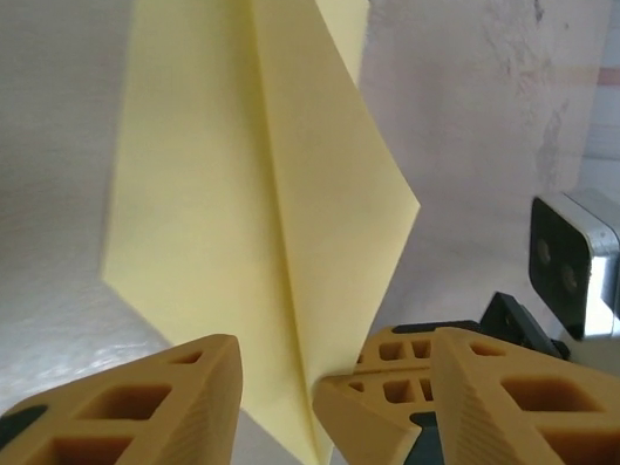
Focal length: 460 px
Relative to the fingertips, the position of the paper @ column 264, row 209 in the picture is higher.
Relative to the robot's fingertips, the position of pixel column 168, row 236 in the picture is higher.
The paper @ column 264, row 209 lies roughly 7 centimetres from the fingertips.
